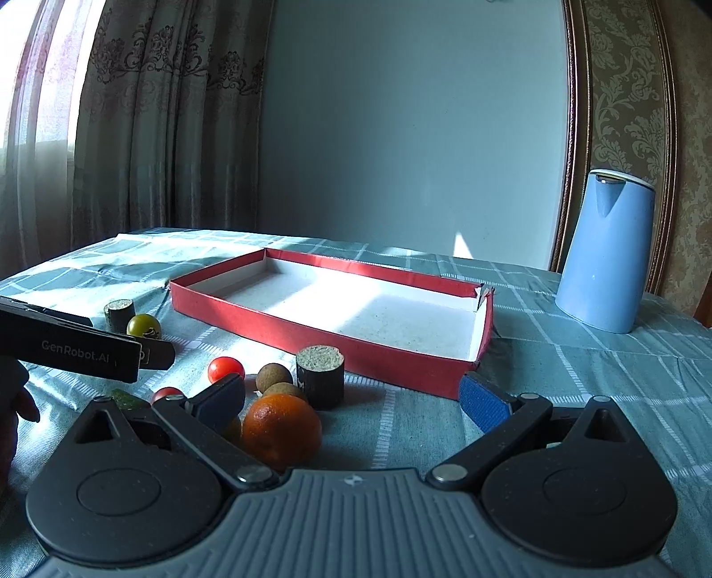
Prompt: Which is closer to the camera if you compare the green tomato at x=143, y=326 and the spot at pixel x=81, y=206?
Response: The green tomato at x=143, y=326 is nearer the lens.

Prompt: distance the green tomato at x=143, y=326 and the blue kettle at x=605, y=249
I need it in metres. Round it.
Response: 0.56 m or so.

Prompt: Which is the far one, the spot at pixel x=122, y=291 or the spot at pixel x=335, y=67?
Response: The spot at pixel x=335, y=67 lies farther out.

